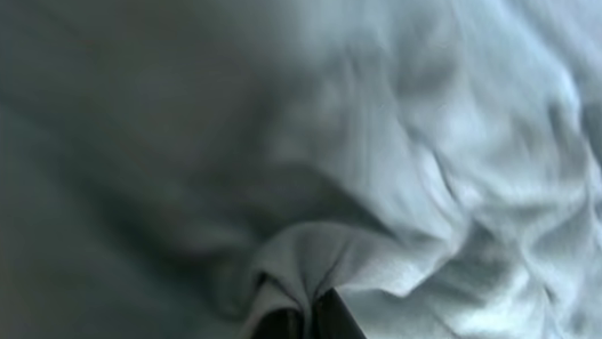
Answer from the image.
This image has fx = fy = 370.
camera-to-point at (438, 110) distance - 0.141 metres.
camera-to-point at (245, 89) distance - 0.101 metres.
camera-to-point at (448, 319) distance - 0.153 metres.
